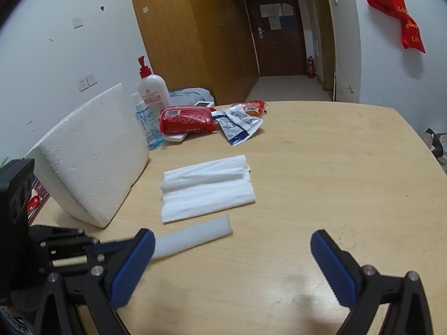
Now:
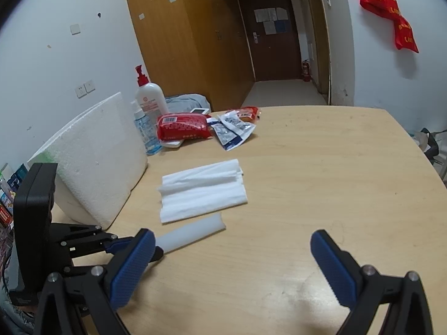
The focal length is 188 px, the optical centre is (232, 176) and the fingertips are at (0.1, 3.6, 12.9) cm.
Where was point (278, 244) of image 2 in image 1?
[285, 247]
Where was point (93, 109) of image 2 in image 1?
[92, 101]
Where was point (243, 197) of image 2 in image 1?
[251, 196]
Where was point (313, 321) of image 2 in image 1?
[316, 324]
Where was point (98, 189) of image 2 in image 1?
[96, 186]
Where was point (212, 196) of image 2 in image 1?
[217, 194]
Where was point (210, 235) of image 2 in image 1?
[217, 238]
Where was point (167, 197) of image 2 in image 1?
[169, 194]
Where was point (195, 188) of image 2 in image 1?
[198, 185]
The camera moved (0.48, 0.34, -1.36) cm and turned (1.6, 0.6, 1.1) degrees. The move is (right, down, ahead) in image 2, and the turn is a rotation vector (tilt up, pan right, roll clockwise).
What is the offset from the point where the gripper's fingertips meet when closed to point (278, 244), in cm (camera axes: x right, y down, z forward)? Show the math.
Same point in image 1: (285, 247)
Lens distortion: small
Corrected for the turn = (285, 247) rotated by (-1.6, -0.6, -1.1) degrees = (285, 252)
Parallax in y = 252 − 244 = 8 px, too small to triangulate
Depth by eye ≈ 17.9 cm
Right of the camera ≈ 4.7 cm
Down from the camera ≈ 6.9 cm
From the fingertips = (right, down, depth) − fingertips = (4.7, 6.9, 17.9) − (0.1, 3.6, 12.9) = (4.6, 3.3, 5.0) cm
Between the fingers? no
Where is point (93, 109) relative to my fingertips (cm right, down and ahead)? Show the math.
Same point in image 1: (92, 101)
Lens distortion: too large to triangulate
Depth by eye ≈ 20.8 cm
Right of the camera ≈ -20.6 cm
Down from the camera ≈ -10.0 cm
From the fingertips = (right, down, depth) − fingertips = (-20.6, -10.0, 20.8) − (0.1, 3.6, 12.9) = (-20.7, -13.6, 7.9) cm
Between the fingers? no
